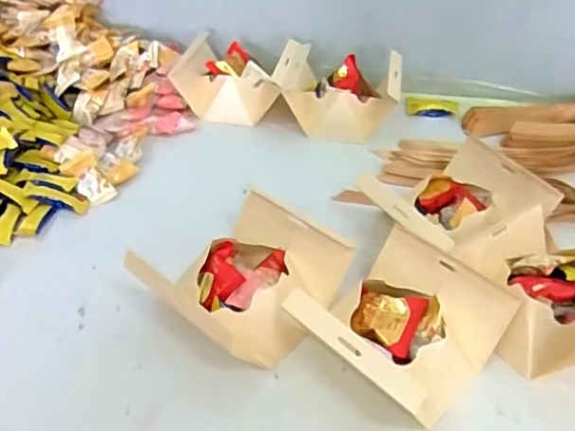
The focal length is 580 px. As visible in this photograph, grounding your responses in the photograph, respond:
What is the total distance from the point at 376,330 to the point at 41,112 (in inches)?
20.30

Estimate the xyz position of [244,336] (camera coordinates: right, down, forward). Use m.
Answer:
(-0.035, 0.099, 0.478)

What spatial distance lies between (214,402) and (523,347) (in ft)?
0.835

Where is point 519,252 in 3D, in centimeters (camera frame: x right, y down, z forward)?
(21.8, 3.4, 55.0)

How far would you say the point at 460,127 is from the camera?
77.5 cm

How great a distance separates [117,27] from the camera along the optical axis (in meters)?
0.851

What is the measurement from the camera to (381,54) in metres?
0.804

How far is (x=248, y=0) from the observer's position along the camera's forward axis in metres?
0.836

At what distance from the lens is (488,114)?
0.760m

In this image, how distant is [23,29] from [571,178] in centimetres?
73.3

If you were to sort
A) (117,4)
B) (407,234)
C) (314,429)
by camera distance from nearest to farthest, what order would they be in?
1. (314,429)
2. (407,234)
3. (117,4)

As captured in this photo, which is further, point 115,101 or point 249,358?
point 115,101

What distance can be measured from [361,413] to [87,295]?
10.63 inches

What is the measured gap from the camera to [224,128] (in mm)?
757

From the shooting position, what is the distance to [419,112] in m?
0.791

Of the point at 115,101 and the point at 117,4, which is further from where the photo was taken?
the point at 117,4

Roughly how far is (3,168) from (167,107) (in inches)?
9.24

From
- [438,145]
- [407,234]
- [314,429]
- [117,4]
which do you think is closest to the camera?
[314,429]

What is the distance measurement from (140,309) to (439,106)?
0.498 meters

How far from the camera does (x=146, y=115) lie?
29.72 inches

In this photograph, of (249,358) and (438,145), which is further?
(438,145)

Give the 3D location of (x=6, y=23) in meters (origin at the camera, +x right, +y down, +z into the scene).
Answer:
(-0.393, -0.269, 0.815)

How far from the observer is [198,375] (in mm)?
481
